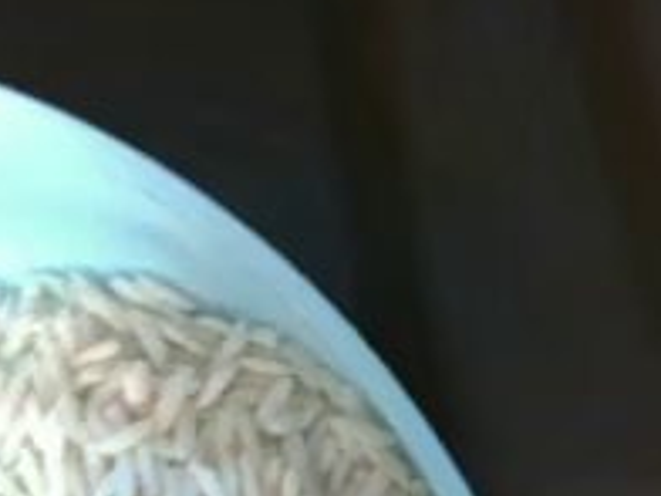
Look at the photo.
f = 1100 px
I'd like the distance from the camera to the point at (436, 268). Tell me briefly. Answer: About 11.8 centimetres.
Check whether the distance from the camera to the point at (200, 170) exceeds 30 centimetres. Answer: no
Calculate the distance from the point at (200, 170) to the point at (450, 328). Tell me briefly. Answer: Close to 3.1 centimetres.
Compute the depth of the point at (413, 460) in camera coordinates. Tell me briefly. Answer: It's roughly 10.6 centimetres from the lens.
